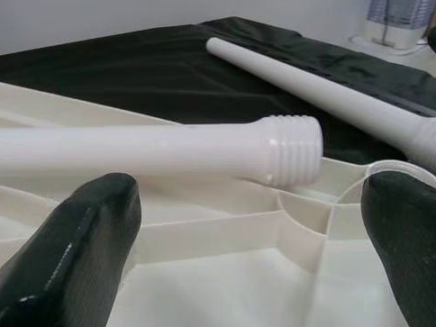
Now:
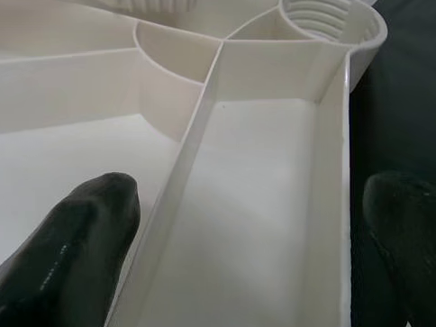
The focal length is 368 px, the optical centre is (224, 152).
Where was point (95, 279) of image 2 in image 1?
on the gripper
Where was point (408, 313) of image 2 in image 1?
on the gripper
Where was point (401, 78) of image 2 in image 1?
out of view
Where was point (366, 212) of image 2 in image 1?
on the gripper
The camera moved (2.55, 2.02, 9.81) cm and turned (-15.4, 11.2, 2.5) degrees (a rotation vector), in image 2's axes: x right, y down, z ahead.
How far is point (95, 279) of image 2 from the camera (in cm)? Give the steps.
In image 1: it moves with the camera, so can't triangulate
Estimated depth ~ 7.1 cm
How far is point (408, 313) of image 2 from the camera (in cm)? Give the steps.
In image 1: it moves with the camera, so can't triangulate
Estimated depth ~ 7.8 cm
